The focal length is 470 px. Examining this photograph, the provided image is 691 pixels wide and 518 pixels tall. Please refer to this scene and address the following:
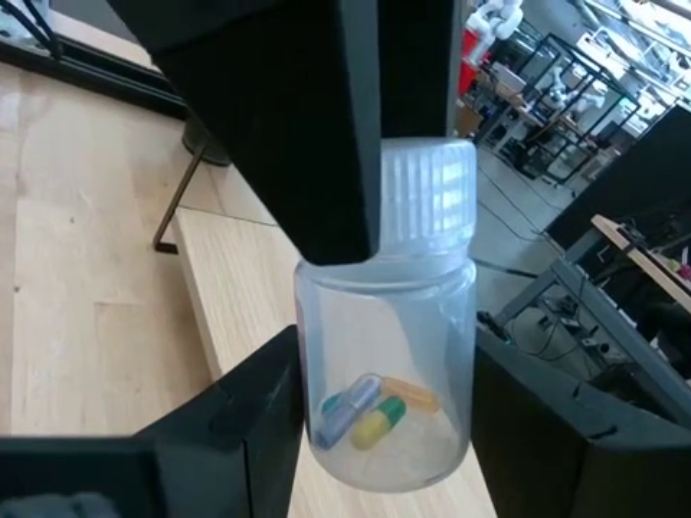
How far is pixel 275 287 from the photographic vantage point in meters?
0.37

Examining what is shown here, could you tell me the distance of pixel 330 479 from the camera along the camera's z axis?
27.3cm

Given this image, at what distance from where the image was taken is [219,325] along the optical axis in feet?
1.01

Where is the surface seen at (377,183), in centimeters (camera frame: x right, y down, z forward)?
(0.5, -1.1, 6.8)

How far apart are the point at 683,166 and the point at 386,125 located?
13.579 ft

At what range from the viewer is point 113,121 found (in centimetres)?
48.9

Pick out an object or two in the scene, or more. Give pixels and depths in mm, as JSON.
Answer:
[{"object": "ribbed white cap", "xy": [432, 199], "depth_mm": 77}]

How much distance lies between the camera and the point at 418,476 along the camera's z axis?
0.09m

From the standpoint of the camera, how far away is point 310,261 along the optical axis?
7.4 cm

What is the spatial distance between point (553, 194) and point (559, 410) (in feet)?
17.77

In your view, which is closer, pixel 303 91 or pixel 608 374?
pixel 303 91

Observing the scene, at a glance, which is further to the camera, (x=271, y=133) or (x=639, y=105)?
(x=639, y=105)

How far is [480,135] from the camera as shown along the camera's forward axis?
355.8cm

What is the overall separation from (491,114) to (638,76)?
2181 millimetres

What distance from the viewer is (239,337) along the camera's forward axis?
1.019 ft

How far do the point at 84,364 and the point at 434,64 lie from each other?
10.97 inches

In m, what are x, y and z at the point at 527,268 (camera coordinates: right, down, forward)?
(1.452, 0.074, 3.745)
